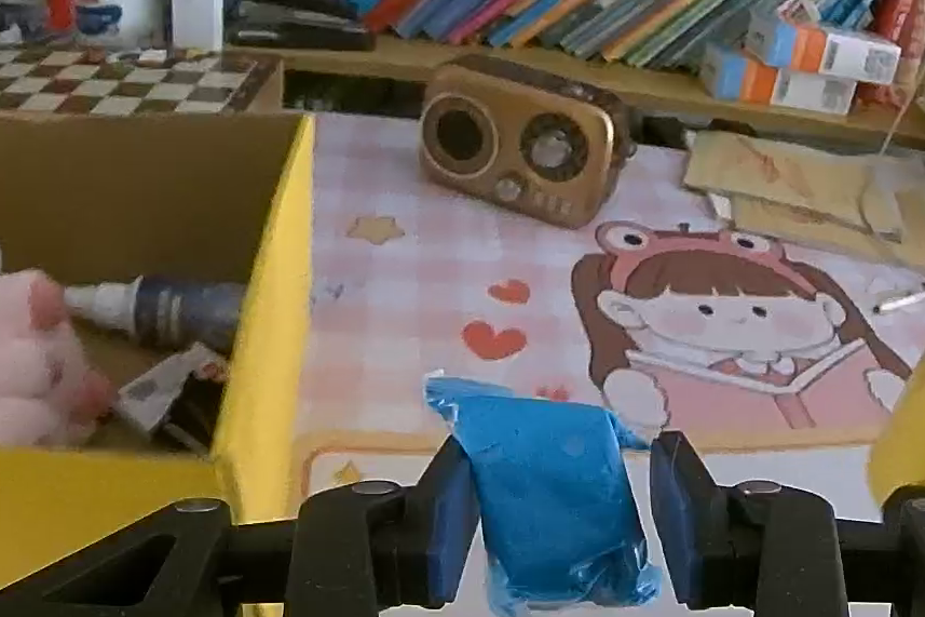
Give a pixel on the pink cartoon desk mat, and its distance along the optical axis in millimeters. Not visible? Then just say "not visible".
column 438, row 291, 454mm

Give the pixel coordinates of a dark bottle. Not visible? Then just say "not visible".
column 179, row 312

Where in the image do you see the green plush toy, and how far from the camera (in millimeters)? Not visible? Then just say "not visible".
not visible

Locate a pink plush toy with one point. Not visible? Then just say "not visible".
column 1, row 350

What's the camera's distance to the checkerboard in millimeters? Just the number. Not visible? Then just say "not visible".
522

